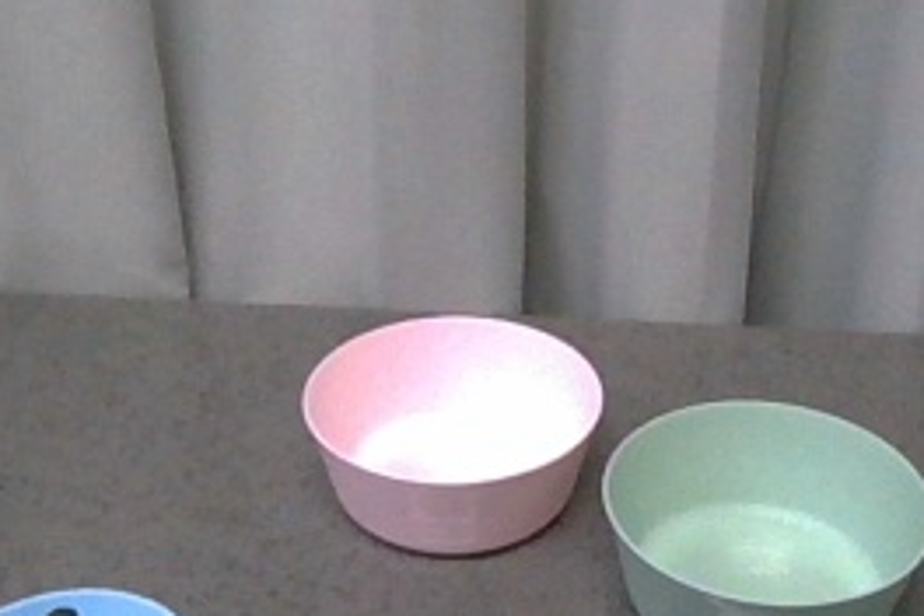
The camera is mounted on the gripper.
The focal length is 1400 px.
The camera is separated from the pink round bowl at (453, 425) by 61.1 centimetres.
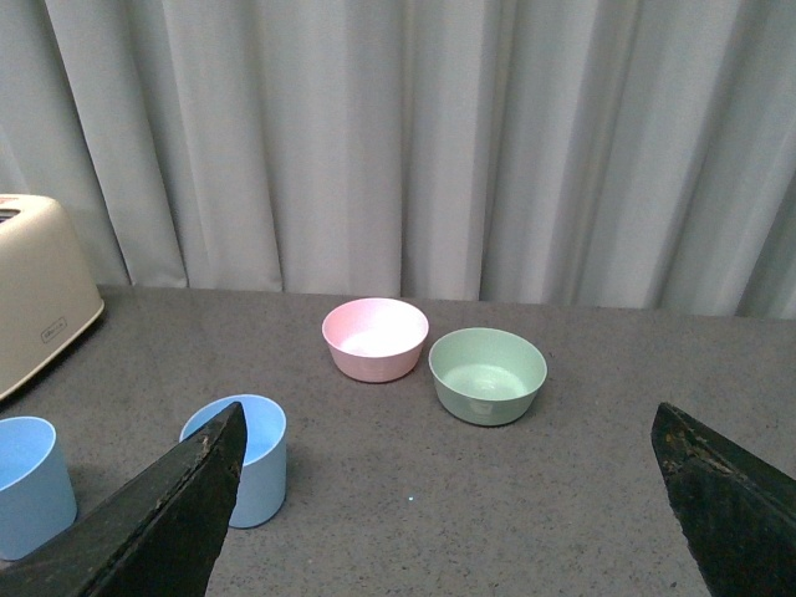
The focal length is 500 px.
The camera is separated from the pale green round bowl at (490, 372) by 55.3 centimetres.
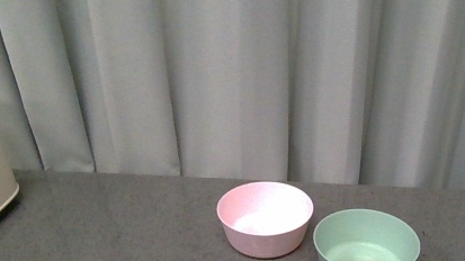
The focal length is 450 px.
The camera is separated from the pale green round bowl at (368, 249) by 55.2 centimetres.
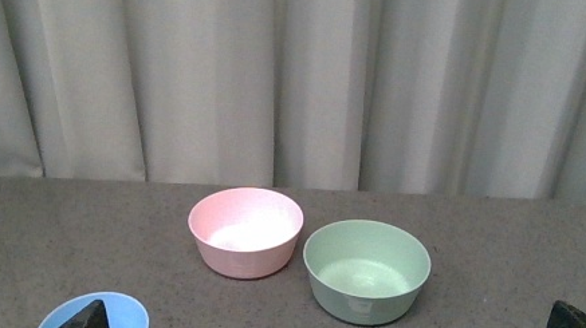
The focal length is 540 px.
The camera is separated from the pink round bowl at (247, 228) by 61.2 centimetres.
